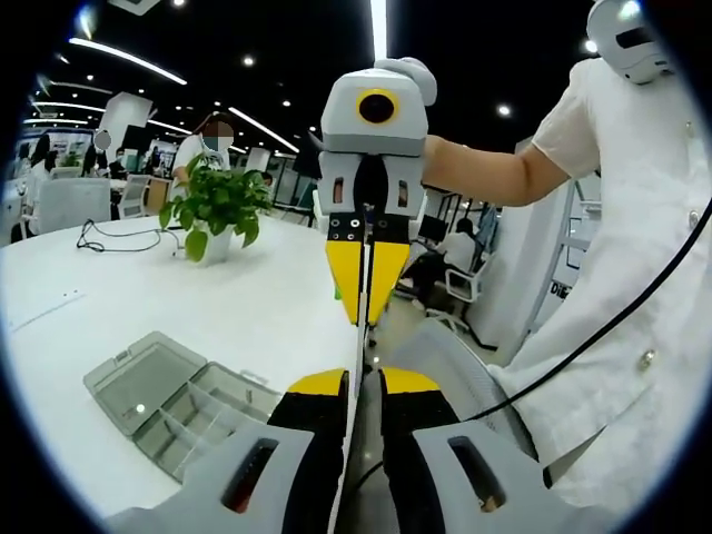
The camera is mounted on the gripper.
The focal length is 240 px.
**Looking at this photo, what's the depth of the potted plant near column 217, row 205?**
0.526m

**Distance from the surface at column 513, row 109 to the potted plant near column 217, row 205?**
3.502m

**Along the camera's depth axis, how much farther is the surface at column 277, row 234 than the surface at column 197, row 164?**
0.743m

**Is it the surface at column 513, row 109 or the surface at column 557, row 253 that's closer to the camera?**
The surface at column 557, row 253

**What's the straight distance from the surface at column 350, row 312 over to the surface at column 557, row 253?**
1.442m

**Please tell me the depth of the surface at column 406, row 375 as seen from the camera.**
0.096m

**Quick check: how far is the surface at column 197, row 164 from the surface at column 541, row 219?**
2.549m

